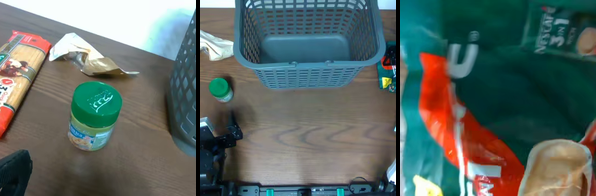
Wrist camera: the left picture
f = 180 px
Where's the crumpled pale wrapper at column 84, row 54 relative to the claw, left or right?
left
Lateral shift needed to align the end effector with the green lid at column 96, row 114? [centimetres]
left: 2.3
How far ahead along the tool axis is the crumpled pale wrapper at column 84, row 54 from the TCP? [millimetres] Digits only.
337
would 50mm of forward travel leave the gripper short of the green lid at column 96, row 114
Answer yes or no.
Yes
